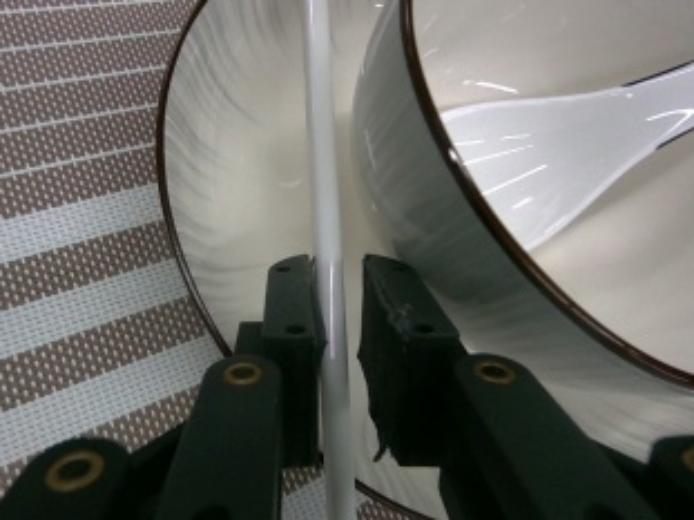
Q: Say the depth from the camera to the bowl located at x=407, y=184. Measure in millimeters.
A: 89 mm from the camera.
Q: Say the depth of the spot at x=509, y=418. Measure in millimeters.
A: 62 mm from the camera.
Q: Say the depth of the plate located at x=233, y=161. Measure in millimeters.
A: 132 mm from the camera.
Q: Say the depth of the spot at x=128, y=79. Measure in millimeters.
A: 140 mm from the camera.
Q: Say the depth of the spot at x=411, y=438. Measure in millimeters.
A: 77 mm from the camera.
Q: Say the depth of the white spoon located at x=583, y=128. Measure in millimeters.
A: 135 mm from the camera.
